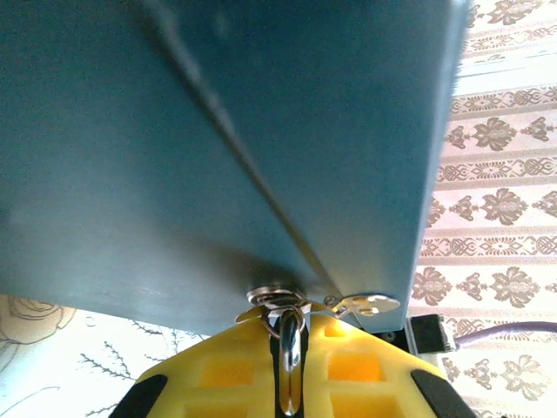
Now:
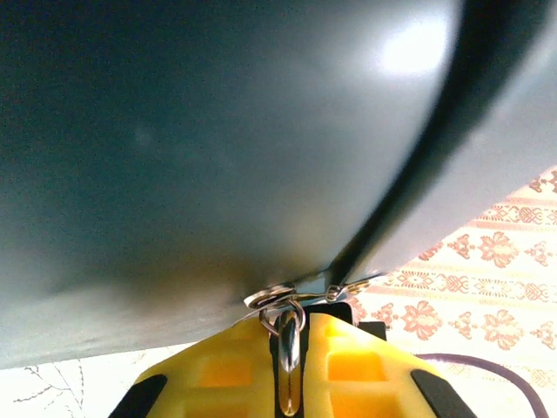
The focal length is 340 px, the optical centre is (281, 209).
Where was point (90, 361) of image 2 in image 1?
hidden
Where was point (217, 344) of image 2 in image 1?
on the gripper
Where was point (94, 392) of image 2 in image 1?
hidden
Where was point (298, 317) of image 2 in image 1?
moved
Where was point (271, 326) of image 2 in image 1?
moved
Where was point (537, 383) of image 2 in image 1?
out of view
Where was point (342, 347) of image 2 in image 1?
moved
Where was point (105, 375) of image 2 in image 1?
hidden
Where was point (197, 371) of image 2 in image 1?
on the gripper
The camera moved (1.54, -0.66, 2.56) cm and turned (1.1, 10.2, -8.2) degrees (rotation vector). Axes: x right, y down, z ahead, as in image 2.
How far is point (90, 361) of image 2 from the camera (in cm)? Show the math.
Match in image 1: hidden, so can't triangulate
Depth ≈ 15.4 cm
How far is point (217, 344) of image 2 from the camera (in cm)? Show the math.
Match in image 1: it moves with the camera, so can't triangulate
Depth ≈ 7.5 cm
